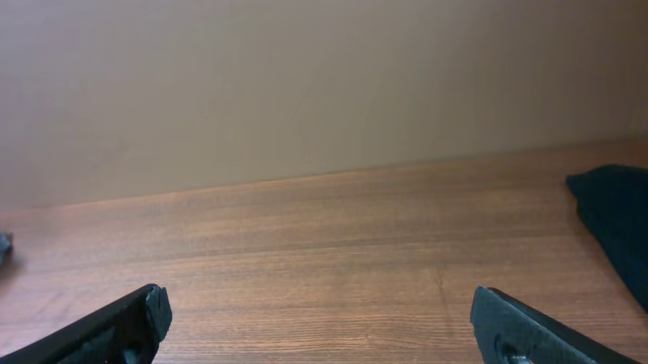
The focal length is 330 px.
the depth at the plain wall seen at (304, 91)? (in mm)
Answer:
562 mm
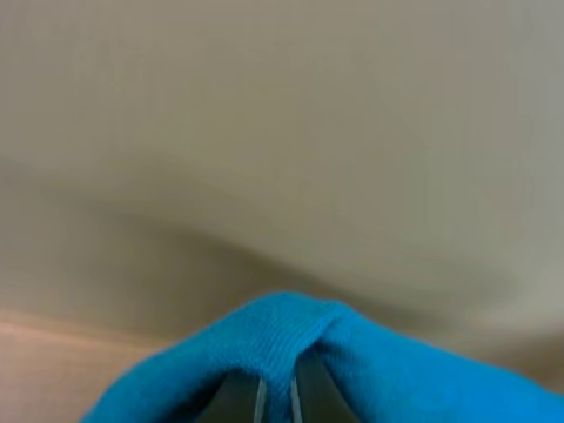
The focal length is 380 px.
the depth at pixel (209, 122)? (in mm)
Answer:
239 mm
